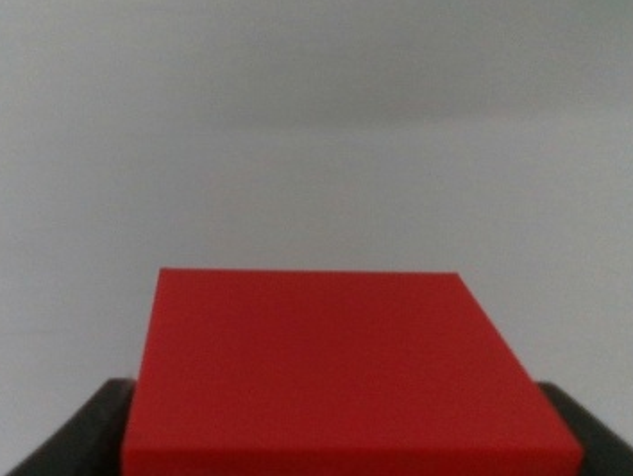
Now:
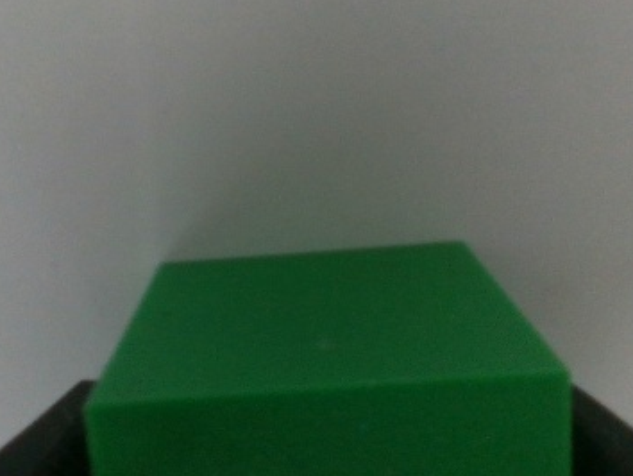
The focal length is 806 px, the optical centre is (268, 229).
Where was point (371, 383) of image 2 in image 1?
moved
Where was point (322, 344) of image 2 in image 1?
moved
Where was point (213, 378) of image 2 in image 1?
moved
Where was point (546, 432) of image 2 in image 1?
on the gripper
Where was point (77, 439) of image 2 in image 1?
on the gripper
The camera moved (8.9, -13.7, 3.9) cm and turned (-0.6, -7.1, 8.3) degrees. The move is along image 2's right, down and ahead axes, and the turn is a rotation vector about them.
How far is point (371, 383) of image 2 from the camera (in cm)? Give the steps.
Same point in image 1: it moved, so can't triangulate
Depth ≈ 8.9 cm
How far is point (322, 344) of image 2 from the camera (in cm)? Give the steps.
Same point in image 1: it moved, so can't triangulate
Depth ≈ 9.9 cm
